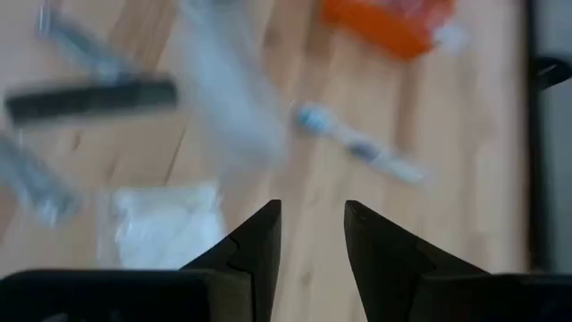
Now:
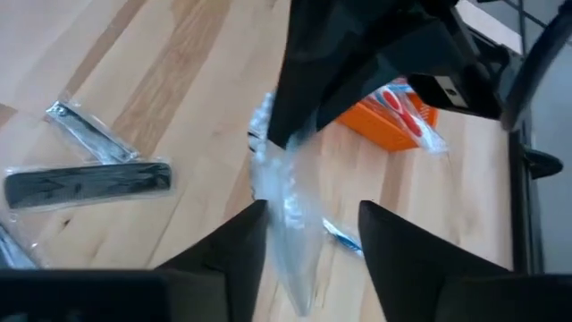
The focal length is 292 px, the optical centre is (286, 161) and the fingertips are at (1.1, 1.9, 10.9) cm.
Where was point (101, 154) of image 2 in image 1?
[102, 67]
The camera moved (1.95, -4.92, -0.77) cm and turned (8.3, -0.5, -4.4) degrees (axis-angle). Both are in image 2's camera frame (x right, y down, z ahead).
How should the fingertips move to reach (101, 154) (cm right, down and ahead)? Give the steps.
In image 1: (102, 67)
Lens distortion: small
Corrected for the turn = (102, 67) rotated by (-8.3, 0.5, 4.4) degrees = (118, 99)
Parallax in y = 99 - 154 = -55 px
Pixels from centre = 99 - 161 = -62 px
Depth = (focal length · move down - pixels from centre · move ahead) / parallax = (292 · (-4.92) - (-62) · (-0.77)) / (-55) = (-1436.64 - 47.74) / (-55) = -1484.38 / (-55) = 27.0 cm
Right of the camera = (x - centre x) · depth / focal length = (101 - 286) · 27.0 / 292 = -17.1 cm
Down from the camera = (y - centre y) · depth / focal length = (154 - 161) · 27.0 / 292 = -0.6 cm
Offset = (right, down, depth) - fingertips = (-17.1, -0.6, 27.0) - (1.1, 1.9, 10.9) = (-18.2, -2.5, 16.1) cm
Would closing now pinch that exact spot? no
